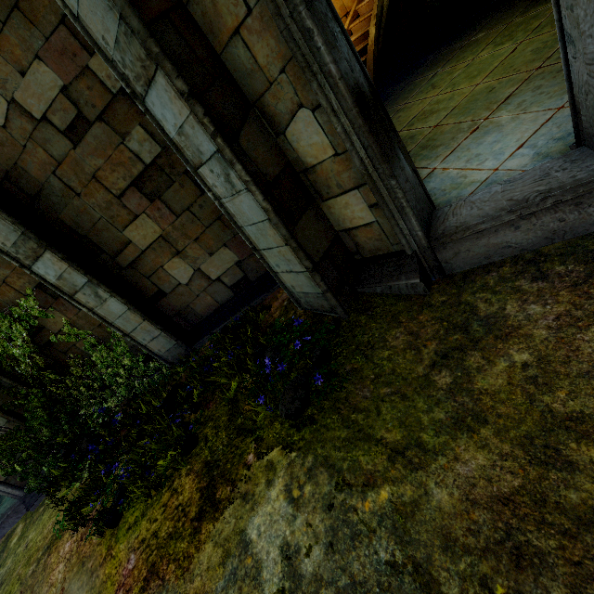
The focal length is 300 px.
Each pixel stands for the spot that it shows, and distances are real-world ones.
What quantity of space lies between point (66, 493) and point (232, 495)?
4.16m

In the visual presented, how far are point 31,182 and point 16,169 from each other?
242mm

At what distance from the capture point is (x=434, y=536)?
2074 mm

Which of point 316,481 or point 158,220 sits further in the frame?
point 158,220

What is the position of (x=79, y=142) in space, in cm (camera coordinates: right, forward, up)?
(-335, 457, 238)

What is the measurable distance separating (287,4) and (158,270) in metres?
4.66

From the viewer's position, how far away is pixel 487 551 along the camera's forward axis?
1.89m

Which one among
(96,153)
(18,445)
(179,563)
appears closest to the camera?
(179,563)

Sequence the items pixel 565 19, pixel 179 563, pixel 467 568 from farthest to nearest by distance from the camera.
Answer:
pixel 179 563, pixel 565 19, pixel 467 568

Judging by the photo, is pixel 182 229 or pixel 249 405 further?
pixel 182 229

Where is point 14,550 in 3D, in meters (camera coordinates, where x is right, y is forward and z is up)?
(-5.79, 6.09, -5.20)

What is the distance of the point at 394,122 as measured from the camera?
729 cm

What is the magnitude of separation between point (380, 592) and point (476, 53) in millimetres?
9562

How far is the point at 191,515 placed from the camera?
3.41m

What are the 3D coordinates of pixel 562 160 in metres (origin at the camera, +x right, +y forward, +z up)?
(2.66, 2.98, 1.37)

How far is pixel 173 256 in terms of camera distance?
5594 millimetres

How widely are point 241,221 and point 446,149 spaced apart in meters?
3.78

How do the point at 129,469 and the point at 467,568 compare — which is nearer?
the point at 467,568

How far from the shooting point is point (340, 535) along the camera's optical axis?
92.0 inches

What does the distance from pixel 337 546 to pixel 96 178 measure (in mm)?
5844

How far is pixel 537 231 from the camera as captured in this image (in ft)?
9.87

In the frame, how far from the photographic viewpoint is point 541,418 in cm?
218

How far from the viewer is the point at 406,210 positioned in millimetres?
3170
